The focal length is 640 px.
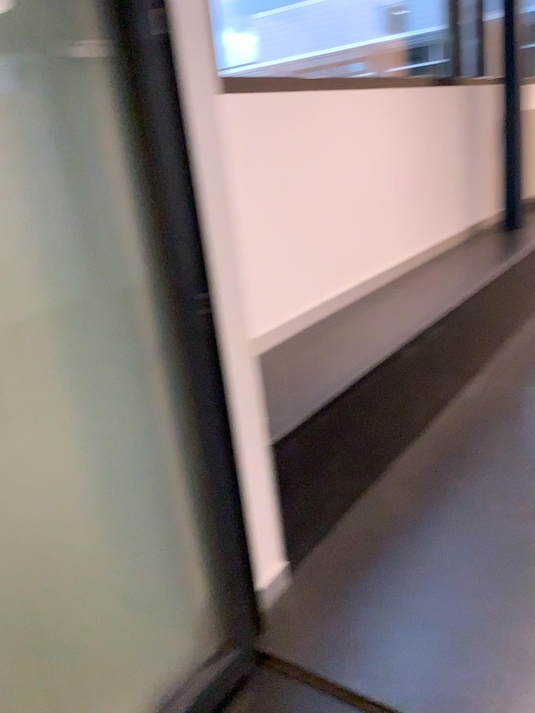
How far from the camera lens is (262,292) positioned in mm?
2919

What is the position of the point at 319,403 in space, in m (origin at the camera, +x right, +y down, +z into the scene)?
(0.19, 0.17, 2.31)

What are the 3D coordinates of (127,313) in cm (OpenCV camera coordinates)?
(-33, -10, 148)

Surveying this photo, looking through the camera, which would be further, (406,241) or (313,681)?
(406,241)

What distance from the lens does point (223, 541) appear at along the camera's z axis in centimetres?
177

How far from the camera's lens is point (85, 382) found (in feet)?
4.66

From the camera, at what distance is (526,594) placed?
6.22 feet

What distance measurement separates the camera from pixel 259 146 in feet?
9.17

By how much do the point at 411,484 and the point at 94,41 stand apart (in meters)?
1.93

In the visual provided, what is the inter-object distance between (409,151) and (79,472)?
3354mm

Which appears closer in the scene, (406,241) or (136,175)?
(136,175)

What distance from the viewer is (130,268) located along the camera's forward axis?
4.64 ft

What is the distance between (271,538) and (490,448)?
113 centimetres

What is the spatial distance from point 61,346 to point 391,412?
183 cm

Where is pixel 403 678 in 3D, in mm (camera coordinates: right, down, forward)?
(349, 829, 1660)

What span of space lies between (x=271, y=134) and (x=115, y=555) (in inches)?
79.7

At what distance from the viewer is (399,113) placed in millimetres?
3929

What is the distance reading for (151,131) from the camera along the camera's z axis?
1407mm

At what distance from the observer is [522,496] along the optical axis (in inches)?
92.8

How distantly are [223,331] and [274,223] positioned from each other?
63 centimetres

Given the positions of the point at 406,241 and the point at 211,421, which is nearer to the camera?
the point at 211,421

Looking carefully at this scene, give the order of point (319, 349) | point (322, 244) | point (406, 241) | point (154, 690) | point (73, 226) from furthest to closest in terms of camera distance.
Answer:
point (406, 241), point (322, 244), point (319, 349), point (154, 690), point (73, 226)

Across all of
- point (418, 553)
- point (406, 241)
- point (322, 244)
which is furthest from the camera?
point (406, 241)
